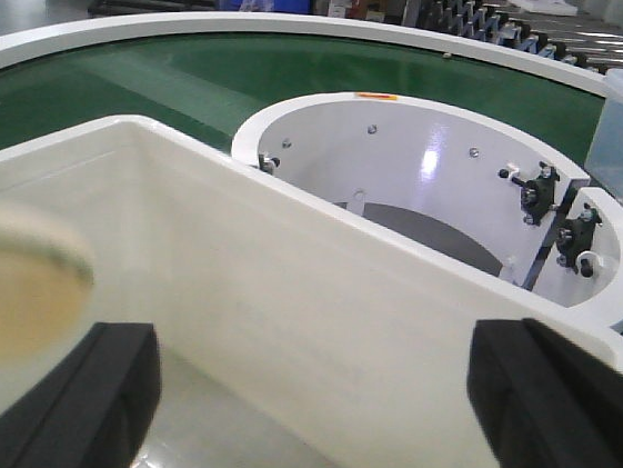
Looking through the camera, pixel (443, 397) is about fourteen inches away.
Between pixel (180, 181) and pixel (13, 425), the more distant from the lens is pixel (180, 181).
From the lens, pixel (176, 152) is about sixteen inches away.
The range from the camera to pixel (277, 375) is eighteen inches.
